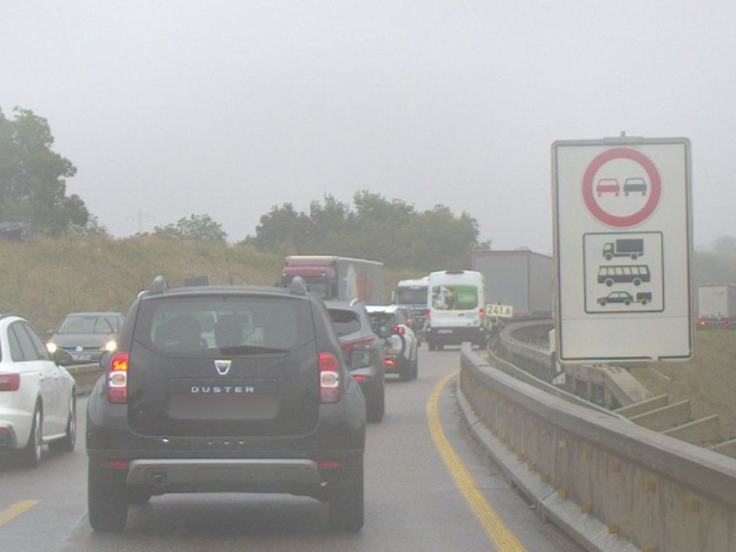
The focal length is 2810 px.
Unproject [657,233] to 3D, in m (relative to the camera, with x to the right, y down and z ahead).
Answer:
(2.60, -0.37, 25.32)

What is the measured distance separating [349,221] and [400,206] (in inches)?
19.0

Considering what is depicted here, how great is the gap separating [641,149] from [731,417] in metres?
2.52

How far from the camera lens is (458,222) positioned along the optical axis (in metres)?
25.5

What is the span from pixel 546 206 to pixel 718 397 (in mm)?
2294

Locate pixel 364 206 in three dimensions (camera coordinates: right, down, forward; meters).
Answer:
(-0.03, -0.62, 25.42)

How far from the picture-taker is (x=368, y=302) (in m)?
25.5

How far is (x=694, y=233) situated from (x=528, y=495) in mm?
2772

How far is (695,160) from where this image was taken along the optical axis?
25.3m

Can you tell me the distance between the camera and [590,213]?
25.4 meters

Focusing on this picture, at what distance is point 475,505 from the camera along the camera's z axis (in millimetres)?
25297

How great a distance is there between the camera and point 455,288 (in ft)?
83.4

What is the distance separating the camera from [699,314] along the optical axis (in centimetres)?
2531

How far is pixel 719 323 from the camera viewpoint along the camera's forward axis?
25207 mm

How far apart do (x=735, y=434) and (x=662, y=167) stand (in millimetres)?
2465

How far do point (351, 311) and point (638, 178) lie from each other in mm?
2843

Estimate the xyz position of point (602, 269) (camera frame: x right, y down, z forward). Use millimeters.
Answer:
(2112, -52, 25300)

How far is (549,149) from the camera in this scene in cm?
2541
